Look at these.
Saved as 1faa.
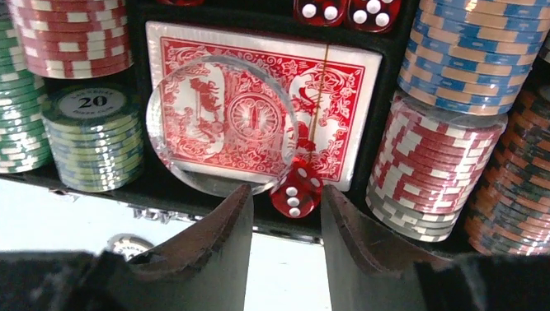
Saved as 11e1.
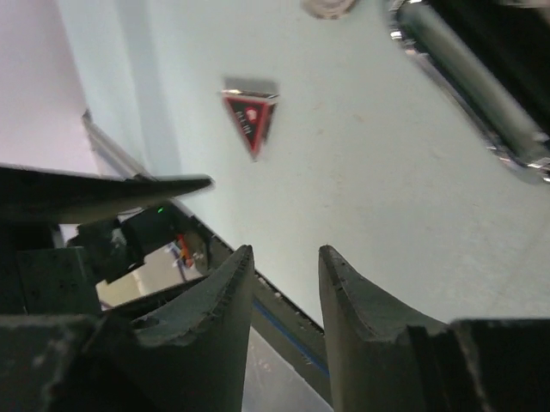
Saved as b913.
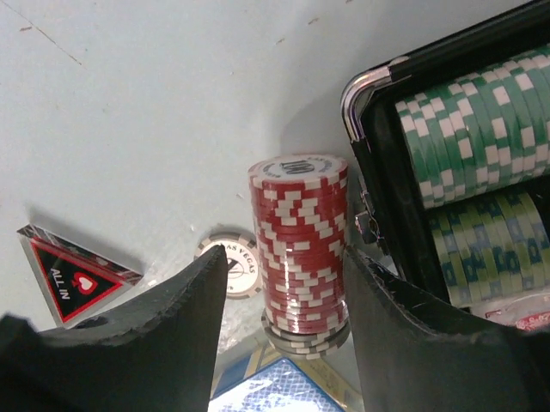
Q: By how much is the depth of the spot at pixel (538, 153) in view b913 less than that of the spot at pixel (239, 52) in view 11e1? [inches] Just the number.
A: 7.6
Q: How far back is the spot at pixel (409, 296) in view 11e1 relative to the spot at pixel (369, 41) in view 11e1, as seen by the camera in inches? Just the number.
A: 2.6
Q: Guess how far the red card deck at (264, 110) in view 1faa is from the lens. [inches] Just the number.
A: 5.6
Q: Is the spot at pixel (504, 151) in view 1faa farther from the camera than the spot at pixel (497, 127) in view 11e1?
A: no
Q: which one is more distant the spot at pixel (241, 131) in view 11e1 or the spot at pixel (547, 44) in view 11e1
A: spot at pixel (241, 131) in view 11e1
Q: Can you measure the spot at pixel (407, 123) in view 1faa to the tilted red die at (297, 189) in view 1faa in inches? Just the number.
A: 2.0
